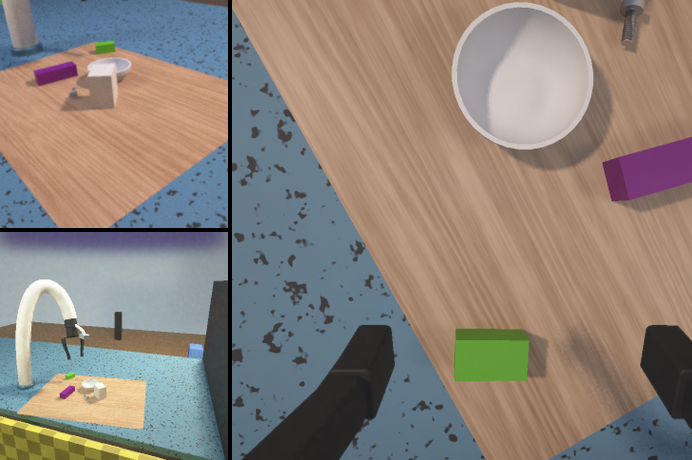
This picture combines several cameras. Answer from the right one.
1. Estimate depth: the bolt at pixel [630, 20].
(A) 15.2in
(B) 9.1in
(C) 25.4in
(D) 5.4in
B
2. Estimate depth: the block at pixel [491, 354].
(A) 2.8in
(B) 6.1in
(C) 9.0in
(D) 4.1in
C
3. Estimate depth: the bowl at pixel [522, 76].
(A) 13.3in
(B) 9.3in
B
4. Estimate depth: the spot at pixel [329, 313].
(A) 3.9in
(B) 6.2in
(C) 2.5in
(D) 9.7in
D
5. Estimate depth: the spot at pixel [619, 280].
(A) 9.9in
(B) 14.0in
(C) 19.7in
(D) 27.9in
A
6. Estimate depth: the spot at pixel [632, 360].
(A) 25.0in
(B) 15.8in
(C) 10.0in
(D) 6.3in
C
